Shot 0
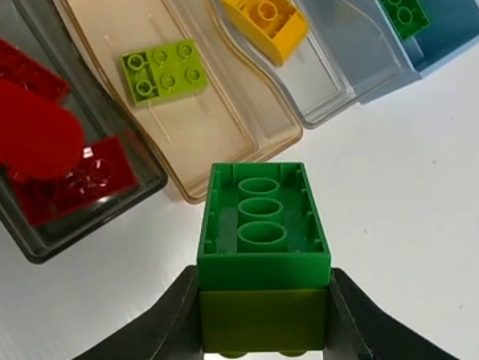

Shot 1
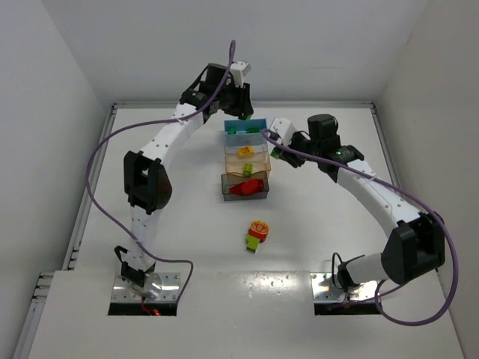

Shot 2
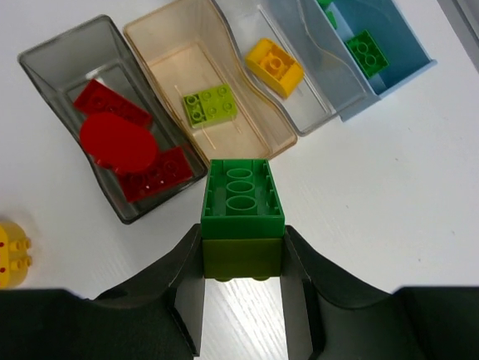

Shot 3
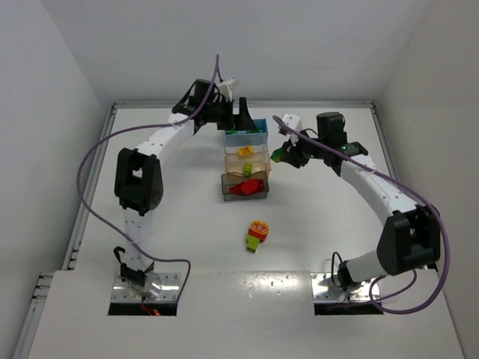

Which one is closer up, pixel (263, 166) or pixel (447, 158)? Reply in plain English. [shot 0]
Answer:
Of the two, pixel (263, 166) and pixel (447, 158), the one nearest the camera is pixel (263, 166).
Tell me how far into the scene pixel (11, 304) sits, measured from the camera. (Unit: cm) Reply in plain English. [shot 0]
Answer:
Seen from the camera, pixel (11, 304) lies at a depth of 31.1 cm.
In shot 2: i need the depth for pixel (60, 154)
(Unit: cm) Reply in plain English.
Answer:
Seen from the camera, pixel (60, 154) lies at a depth of 31.8 cm.
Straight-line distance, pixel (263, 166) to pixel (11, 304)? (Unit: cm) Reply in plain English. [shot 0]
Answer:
In the real scene, pixel (263, 166) and pixel (11, 304) are separated by 21.1 cm, point to point.
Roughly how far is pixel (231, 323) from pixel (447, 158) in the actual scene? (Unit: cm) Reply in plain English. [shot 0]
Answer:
The 3D distance between pixel (231, 323) and pixel (447, 158) comes to 32.9 cm.
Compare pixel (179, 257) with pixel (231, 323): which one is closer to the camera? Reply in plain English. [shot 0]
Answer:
Comparing how far pixel (179, 257) and pixel (231, 323) are from the camera, the nearer is pixel (231, 323).
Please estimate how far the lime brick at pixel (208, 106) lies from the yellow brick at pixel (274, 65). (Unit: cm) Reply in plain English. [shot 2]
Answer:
The estimated distance from the yellow brick at pixel (274, 65) to the lime brick at pixel (208, 106) is 8.6 cm.
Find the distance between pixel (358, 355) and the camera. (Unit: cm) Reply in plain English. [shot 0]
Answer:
The distance from the camera to pixel (358, 355) is 8.3 cm.
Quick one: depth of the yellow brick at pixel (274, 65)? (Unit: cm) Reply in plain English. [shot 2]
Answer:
The range from the camera to the yellow brick at pixel (274, 65) is 34.6 cm.
